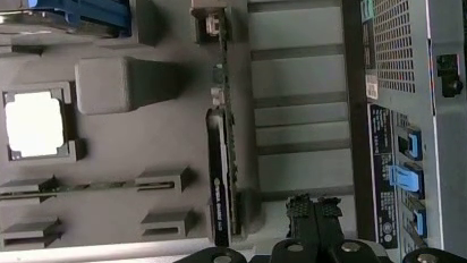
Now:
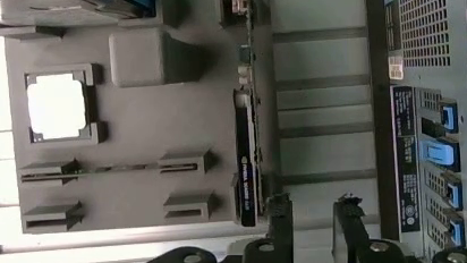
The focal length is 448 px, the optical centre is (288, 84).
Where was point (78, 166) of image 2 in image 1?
[57, 183]
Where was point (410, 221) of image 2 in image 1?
[388, 238]
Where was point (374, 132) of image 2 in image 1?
[352, 149]
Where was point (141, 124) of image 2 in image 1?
[119, 141]
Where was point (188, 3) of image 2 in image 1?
[166, 22]
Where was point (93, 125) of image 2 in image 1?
[71, 143]
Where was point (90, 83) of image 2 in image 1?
[68, 101]
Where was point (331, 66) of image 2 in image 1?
[309, 83]
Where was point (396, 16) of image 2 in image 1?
[371, 35]
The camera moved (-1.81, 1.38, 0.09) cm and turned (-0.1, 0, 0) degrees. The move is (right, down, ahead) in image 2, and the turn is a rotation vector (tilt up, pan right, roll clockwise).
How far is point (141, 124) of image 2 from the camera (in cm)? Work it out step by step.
In image 1: (119, 141)
Lens distortion: small
Without the rotation = (119, 141) rotated by (0.1, 0, 0) degrees = (119, 140)
Shift in x = 119 - 141 = -22 px
Pixels from centre = 119 - 288 = -169 px
Depth = (focal length * move right - pixels from centre * move ahead) / shift = (448 * (-1.81) - (-169) * 0.09) / (-22) = (-810.88 - (-15.21)) / (-22) = -795.67 / (-22) = 36.2 cm
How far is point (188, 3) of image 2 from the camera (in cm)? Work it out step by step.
In image 1: (166, 22)
Lens distortion: small
Without the rotation = (166, 22) rotated by (0.1, 0, 0) degrees = (166, 21)
Shift in x = 166 - 188 = -22 px
Pixels from centre = 166 - 288 = -122 px
Depth = (focal length * move right - pixels from centre * move ahead) / shift = (448 * (-1.81) - (-122) * 0.09) / (-22) = (-810.88 - (-10.98)) / (-22) = -799.9 / (-22) = 36.4 cm
